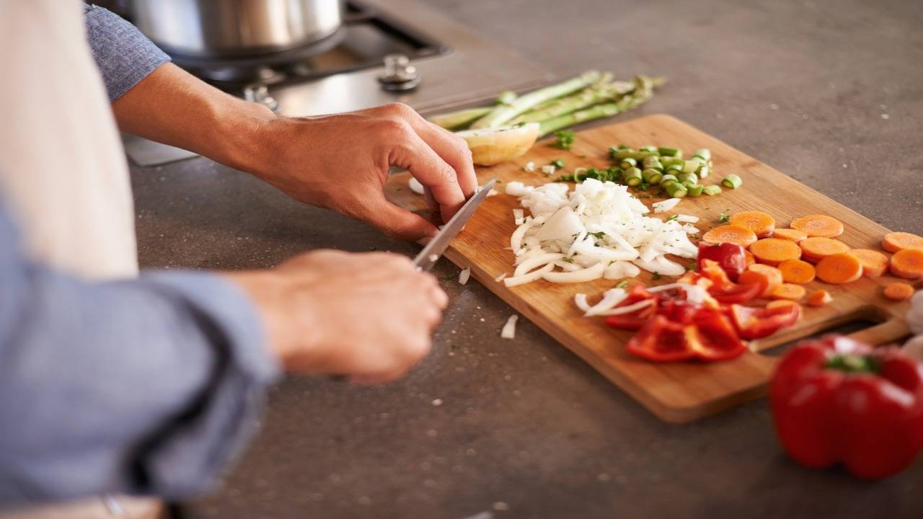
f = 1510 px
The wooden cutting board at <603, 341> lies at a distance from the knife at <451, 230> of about 7 in.
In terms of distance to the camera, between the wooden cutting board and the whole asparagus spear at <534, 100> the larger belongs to the whole asparagus spear.
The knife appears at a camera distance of 45 in.
